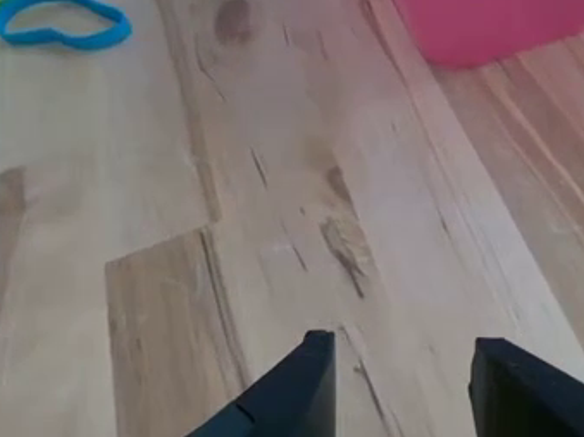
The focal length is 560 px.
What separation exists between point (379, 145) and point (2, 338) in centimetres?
14.3

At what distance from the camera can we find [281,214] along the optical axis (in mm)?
191

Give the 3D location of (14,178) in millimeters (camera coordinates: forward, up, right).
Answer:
(239, 16, -110)

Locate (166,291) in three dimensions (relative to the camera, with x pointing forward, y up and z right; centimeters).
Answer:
(18.7, -2.4, -4.0)

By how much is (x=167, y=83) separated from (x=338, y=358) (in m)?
0.144

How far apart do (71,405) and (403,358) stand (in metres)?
0.102

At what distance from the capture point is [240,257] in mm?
186

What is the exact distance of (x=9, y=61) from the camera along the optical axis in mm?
286

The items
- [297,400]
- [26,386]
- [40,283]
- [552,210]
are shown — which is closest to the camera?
[297,400]

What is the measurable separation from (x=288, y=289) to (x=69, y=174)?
0.359ft

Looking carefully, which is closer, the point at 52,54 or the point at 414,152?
the point at 414,152

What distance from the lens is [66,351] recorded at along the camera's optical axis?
18.6 centimetres

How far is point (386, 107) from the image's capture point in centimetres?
20.3

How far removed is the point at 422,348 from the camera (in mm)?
151

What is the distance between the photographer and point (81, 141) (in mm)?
240

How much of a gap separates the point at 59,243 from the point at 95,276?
24 millimetres

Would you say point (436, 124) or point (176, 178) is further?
point (176, 178)

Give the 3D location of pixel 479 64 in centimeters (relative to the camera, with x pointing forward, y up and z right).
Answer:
(20.1, 5.6, 6.9)

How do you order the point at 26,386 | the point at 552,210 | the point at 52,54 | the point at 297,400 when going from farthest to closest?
the point at 52,54, the point at 26,386, the point at 552,210, the point at 297,400

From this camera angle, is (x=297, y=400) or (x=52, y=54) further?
(x=52, y=54)

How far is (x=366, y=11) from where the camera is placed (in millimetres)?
234

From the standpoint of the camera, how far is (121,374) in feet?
0.576
